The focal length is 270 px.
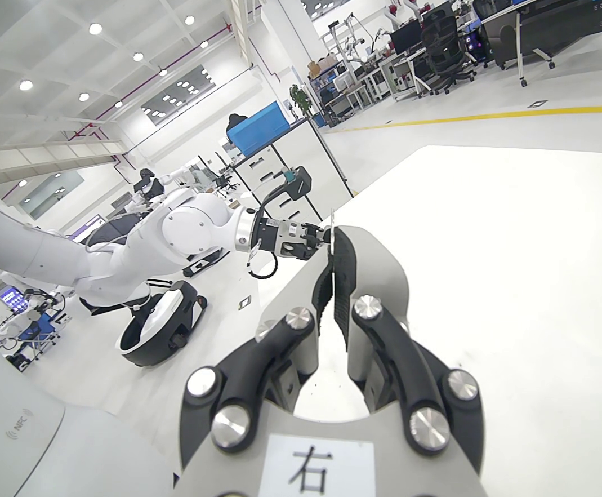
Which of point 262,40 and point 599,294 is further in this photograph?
point 262,40

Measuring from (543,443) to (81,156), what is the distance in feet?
25.584

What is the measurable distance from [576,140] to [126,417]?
379.1 centimetres

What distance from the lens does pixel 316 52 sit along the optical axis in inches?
205.28

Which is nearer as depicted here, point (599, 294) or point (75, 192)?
point (599, 294)

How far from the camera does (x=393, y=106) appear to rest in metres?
5.081

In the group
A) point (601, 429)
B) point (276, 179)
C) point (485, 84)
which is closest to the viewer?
point (601, 429)

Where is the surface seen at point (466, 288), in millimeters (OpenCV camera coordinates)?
(203, 48, 310)

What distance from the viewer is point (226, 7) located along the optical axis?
540.2 cm

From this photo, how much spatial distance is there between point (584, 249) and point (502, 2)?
4.315 m

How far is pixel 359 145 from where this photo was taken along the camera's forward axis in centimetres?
422.0

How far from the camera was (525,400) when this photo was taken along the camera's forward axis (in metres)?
0.196

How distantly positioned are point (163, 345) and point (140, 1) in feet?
16.459

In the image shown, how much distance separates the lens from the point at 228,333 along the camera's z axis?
2323 mm

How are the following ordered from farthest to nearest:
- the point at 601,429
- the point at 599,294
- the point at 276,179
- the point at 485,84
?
the point at 485,84 > the point at 276,179 > the point at 599,294 > the point at 601,429

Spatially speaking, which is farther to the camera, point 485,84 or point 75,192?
point 75,192

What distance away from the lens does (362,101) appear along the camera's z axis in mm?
5989

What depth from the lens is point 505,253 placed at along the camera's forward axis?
309 mm

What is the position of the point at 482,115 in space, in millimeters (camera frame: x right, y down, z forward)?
(1791, -1311, 2423)

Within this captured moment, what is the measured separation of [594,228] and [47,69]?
20.568 feet

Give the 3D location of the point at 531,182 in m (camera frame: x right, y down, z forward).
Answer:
(0.348, -0.100, 0.366)

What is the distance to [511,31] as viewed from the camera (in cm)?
271.4

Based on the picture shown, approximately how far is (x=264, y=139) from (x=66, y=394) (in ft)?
12.865
